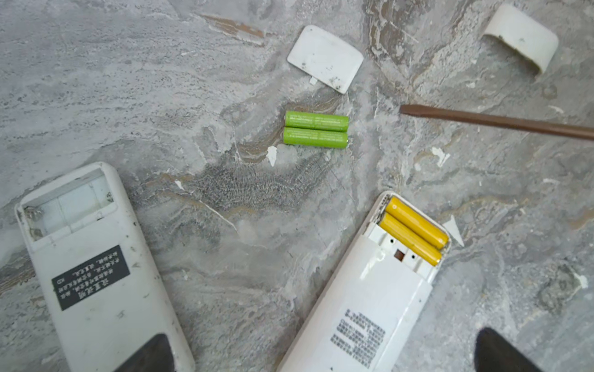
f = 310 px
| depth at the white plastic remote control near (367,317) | 17.5 cm |
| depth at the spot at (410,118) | 21.4 cm |
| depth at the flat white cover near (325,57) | 21.6 cm |
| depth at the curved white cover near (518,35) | 21.3 cm |
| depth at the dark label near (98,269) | 18.0 cm |
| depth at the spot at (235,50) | 22.3 cm |
